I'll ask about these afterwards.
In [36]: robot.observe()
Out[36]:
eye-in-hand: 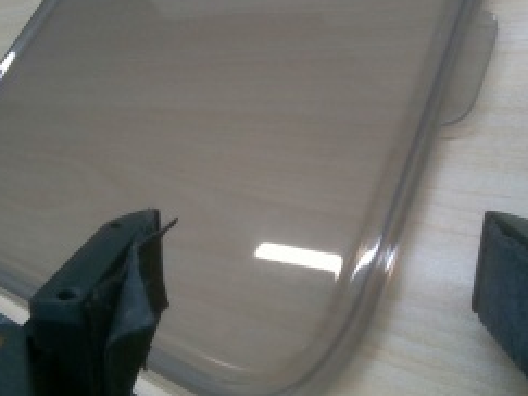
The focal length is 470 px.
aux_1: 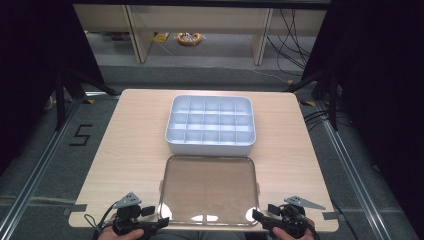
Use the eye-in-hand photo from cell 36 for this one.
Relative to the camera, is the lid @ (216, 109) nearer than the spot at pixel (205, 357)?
No.
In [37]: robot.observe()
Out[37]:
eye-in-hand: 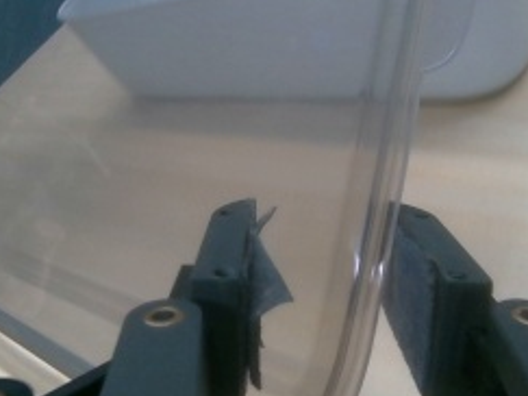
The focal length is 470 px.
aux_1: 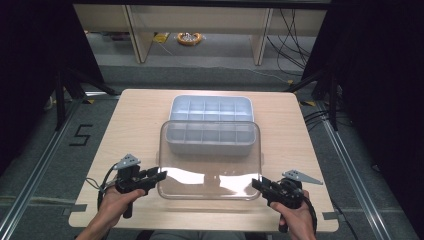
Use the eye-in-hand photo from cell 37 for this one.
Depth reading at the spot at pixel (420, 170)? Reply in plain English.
From the look of it, the spot at pixel (420, 170) is 21.3 cm from the camera.
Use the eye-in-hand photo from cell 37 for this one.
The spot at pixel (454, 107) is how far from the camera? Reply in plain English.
Measured from the camera, the spot at pixel (454, 107) is 22.6 cm away.
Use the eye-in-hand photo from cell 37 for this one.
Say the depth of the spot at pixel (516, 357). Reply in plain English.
The camera sees the spot at pixel (516, 357) at a depth of 5.9 cm.
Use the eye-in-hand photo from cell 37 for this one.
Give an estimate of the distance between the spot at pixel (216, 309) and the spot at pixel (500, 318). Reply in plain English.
The distance from the spot at pixel (216, 309) to the spot at pixel (500, 318) is 4.2 cm.
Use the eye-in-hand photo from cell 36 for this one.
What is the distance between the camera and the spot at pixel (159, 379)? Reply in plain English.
The spot at pixel (159, 379) appears at a camera distance of 15.4 cm.
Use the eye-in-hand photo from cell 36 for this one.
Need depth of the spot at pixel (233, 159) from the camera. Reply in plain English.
From the lens, the spot at pixel (233, 159) is about 18.4 cm away.
